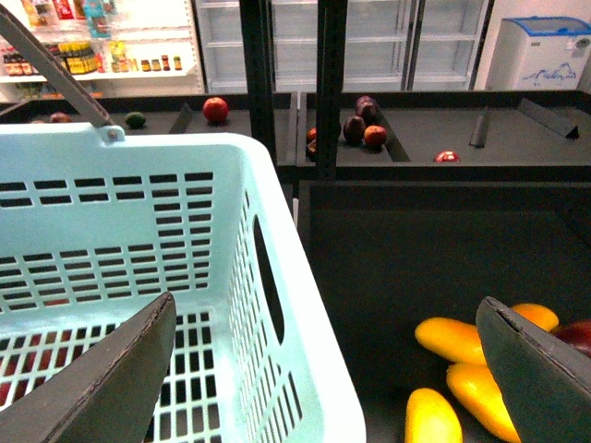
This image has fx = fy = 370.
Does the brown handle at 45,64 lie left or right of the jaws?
left

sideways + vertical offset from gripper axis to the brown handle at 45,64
18.4 cm to the left; 4.0 cm up

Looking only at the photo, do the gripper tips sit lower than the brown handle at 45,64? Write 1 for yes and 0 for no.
1

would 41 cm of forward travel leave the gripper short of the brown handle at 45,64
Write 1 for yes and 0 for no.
0

